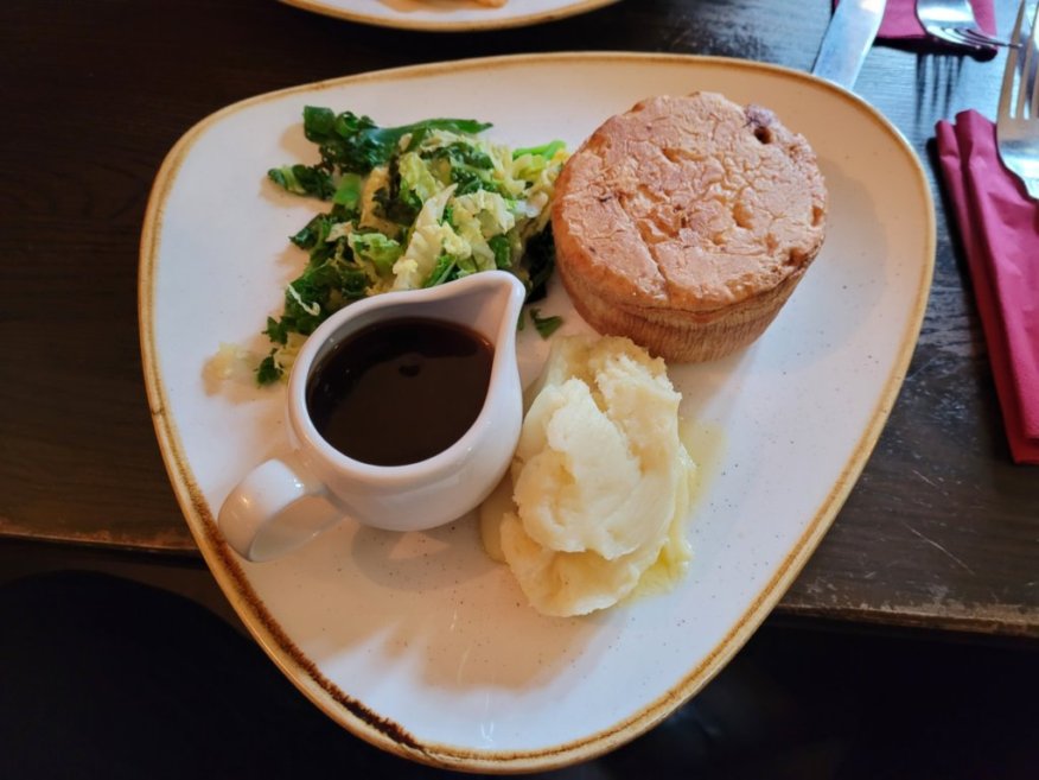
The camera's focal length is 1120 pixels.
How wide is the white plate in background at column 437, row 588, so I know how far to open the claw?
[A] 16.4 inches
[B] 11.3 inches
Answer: B
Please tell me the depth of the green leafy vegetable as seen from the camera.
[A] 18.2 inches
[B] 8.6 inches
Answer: A
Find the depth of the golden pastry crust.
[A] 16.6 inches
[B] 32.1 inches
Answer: A
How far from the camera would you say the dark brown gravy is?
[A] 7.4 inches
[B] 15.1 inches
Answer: B
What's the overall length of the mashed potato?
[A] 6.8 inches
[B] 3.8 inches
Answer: B
